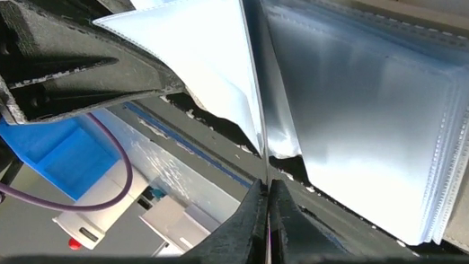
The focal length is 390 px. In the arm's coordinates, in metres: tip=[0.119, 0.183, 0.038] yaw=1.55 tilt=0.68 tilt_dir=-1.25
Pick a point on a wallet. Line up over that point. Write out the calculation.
Wallet: at (390, 115)
Spot straight below the gripper: (320, 122)
Gap right in the image ≈ 0.026 m
Gap up in the image ≈ 0.049 m
Image right, in the arm's axes = (cos(yaw), sin(yaw)) = (cos(1.55), sin(1.55)) = (0.021, 1.000)
Image up, in the arm's axes = (-sin(yaw), cos(yaw)) = (-1.000, 0.021)
Move = gap right * image right + gap up * image up = 0.026 * (0.021, 1.000) + 0.049 * (-1.000, 0.021) = (-0.048, 0.027) m
New position = tip + move = (0.119, 0.183) + (-0.048, 0.027) = (0.071, 0.210) m
Distance to move = sqrt((-0.048)^2 + 0.027^2) = 0.055 m
Lined up before moving (within 0.02 m)? 0.055 >= 0.02, so no
